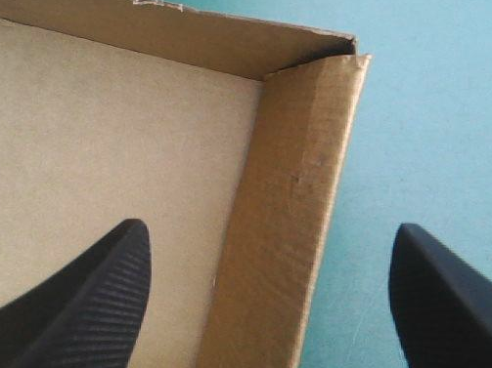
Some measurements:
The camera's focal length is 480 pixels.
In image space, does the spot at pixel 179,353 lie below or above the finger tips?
The spot at pixel 179,353 appears below the finger tips in the camera image.
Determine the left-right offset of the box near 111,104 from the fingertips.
9.0 centimetres left or so.
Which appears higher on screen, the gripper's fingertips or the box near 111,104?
In the image, the box near 111,104 appears higher than the gripper's fingertips.
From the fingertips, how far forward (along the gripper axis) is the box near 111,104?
Looks like 16.0 centimetres.
